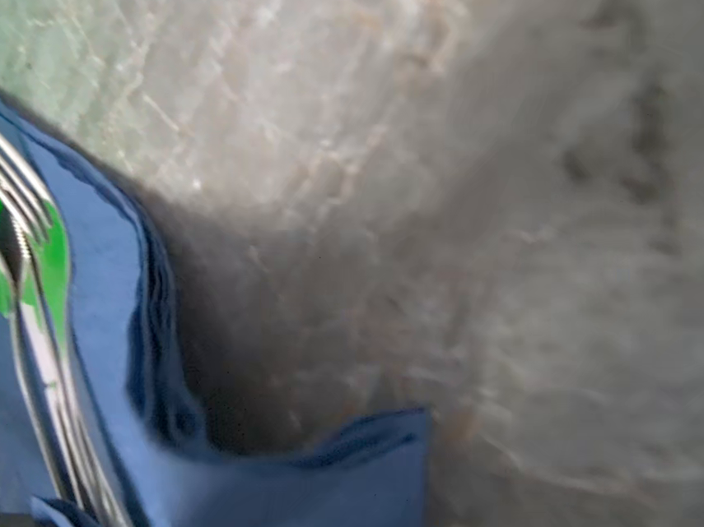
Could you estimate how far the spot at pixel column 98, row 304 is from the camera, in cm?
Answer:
13.4 centimeters
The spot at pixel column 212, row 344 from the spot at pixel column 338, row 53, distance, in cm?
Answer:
6.0 centimeters
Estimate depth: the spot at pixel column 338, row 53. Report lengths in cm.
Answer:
9.0 centimeters
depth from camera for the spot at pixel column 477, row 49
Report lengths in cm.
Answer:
7.9 centimeters
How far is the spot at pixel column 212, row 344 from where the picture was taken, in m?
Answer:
0.116 meters
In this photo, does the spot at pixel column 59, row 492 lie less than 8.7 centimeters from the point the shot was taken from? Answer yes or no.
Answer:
no
